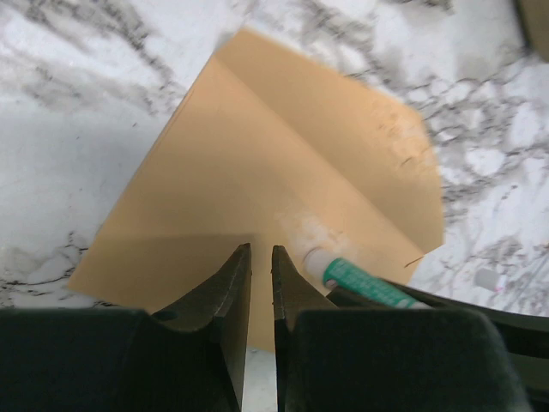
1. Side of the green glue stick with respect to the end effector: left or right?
right
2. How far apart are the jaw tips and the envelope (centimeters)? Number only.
4.6
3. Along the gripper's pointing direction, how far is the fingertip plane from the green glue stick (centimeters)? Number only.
1.1
